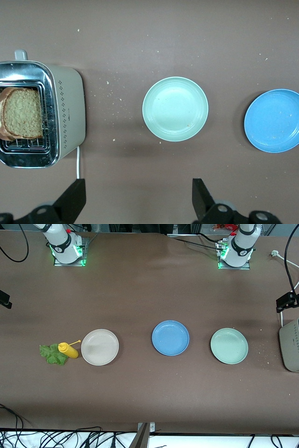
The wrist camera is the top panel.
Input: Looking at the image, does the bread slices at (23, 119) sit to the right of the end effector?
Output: nope
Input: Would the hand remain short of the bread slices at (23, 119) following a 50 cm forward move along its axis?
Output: nope
